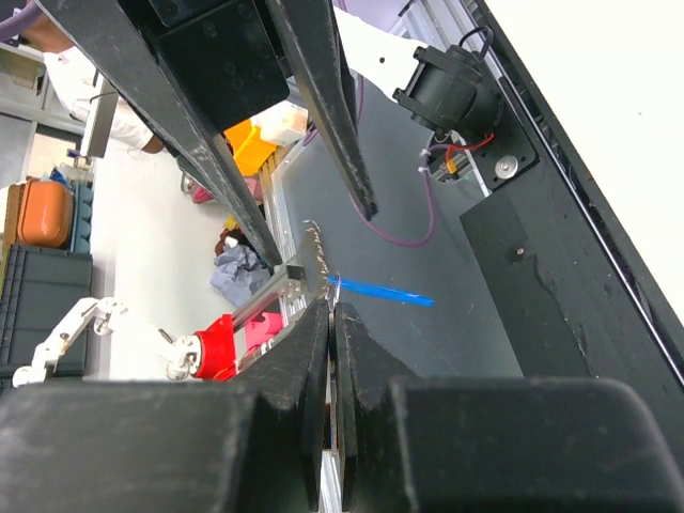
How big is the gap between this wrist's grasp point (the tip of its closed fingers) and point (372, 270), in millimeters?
541

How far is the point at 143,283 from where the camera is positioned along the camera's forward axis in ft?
7.926

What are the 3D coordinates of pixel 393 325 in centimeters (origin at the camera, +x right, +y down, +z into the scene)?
(8.1, 10.6, 63.3)

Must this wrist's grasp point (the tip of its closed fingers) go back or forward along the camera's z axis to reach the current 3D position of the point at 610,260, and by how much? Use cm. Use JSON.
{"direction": "forward", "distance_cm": 26.8}

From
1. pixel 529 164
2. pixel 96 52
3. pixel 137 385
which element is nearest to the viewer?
pixel 137 385

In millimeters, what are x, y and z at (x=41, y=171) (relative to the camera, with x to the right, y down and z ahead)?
(-1937, -542, 2698)

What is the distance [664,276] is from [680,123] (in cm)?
14.4

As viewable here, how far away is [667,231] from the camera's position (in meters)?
0.383

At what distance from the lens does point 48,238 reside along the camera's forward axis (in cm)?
218.2

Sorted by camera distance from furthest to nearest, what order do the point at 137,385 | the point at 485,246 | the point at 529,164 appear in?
the point at 485,246, the point at 529,164, the point at 137,385

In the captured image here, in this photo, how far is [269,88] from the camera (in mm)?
184

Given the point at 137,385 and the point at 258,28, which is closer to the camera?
the point at 137,385

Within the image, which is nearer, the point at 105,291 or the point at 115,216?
the point at 105,291

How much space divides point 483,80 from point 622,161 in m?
0.195

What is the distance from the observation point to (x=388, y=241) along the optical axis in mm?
668

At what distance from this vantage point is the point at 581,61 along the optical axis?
468 mm

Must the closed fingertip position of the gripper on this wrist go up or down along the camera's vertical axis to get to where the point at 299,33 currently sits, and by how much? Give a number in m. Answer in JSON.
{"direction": "up", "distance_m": 0.089}

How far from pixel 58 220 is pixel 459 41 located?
7.786ft

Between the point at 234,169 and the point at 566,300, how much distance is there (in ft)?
1.350

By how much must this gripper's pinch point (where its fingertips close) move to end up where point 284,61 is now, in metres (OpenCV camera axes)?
(-0.020, -0.101, 0.029)

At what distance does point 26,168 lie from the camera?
266.2cm

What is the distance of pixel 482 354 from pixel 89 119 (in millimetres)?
814

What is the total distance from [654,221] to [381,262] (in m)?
0.367

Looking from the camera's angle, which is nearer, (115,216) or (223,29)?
(223,29)

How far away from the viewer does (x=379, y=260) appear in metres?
0.677

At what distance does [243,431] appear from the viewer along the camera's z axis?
1.39 inches

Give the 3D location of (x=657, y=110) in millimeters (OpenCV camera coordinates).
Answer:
(308, -140, 403)
